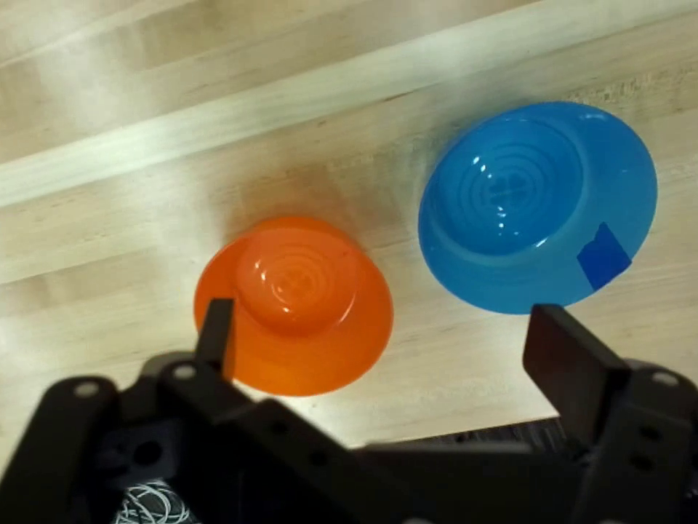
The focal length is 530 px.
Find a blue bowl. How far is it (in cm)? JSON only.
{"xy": [536, 207], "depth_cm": 32.6}
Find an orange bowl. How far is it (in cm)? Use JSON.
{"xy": [297, 321], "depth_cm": 37.2}
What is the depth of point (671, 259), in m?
0.342
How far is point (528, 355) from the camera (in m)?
0.159
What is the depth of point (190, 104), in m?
0.317
